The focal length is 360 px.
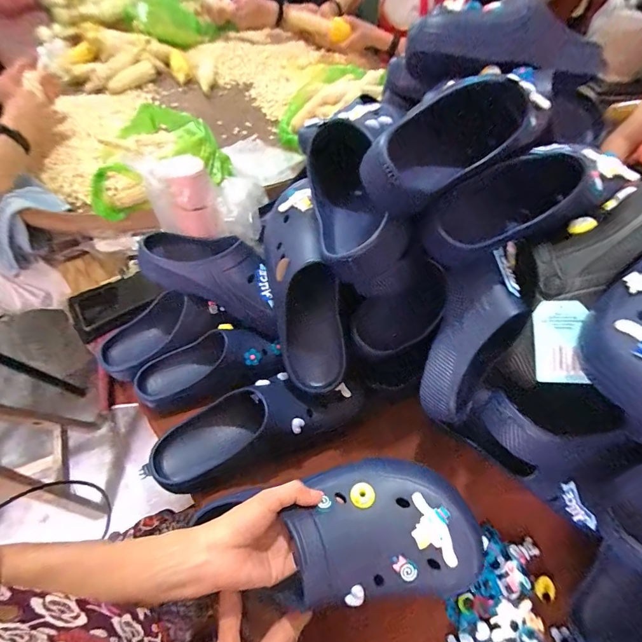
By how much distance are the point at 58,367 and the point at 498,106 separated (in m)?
1.755

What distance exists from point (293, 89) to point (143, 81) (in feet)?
1.919

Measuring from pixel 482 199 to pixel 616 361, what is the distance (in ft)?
0.730

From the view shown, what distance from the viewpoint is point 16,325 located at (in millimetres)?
1529

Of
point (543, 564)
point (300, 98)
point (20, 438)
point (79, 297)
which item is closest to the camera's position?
point (543, 564)

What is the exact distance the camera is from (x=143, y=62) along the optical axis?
1.256 meters

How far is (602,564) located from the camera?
1.302 ft

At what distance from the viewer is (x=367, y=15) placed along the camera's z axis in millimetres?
1422

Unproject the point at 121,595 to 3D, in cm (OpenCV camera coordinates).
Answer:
(-17.1, 23.5, 30.8)

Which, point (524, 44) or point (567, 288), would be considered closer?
point (567, 288)

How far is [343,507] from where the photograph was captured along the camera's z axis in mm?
357

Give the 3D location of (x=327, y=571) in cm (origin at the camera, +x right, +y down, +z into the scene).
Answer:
(0.6, 22.7, 32.5)

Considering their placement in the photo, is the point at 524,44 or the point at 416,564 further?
the point at 524,44

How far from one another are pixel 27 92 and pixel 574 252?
4.138 feet

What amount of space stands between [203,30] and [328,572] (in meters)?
1.932

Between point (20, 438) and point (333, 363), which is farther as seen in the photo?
point (20, 438)

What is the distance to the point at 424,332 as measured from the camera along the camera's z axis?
486 millimetres

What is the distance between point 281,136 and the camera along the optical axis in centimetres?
103.4

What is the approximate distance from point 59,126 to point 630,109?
160.9cm

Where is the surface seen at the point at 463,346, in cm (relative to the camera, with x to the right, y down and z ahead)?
(16.8, 3.0, 42.3)

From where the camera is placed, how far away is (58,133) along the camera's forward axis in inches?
39.99

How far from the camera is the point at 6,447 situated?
1239mm

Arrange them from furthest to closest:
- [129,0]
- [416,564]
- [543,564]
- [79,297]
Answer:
[129,0], [79,297], [543,564], [416,564]
